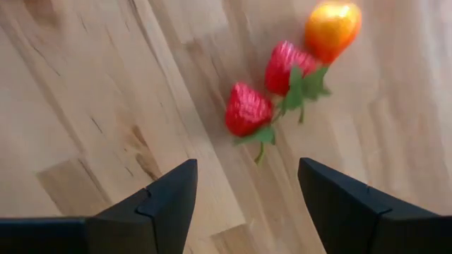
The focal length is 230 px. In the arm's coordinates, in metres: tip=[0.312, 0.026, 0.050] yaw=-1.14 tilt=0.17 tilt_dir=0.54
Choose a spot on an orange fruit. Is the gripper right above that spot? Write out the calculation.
Orange fruit: pixel (332, 26)
Where the gripper would land: (248, 146)
Gap right in the picture ≈ 0.046 m
Gap up in the picture ≈ 0.070 m
Picture right, in the arm's axes = (cos(yaw), sin(yaw)) = (cos(-1.14), sin(-1.14)) = (0.418, -0.909)
Picture up, in the arm's axes = (-sin(yaw), cos(yaw)) = (0.909, 0.418)
Move = gap right × picture right + gap up × picture up = 0.046 × (0.418, -0.909) + 0.070 × (0.909, 0.418) = (0.083, -0.013) m
New position = tip + move = (0.312, 0.026) + (0.083, -0.013) = (0.395, 0.013) m
Length of the move = √(0.083² + (-0.013)²) = 0.084 m
Lined up (within 0.02 m)? 0.084 ≥ 0.02, so no
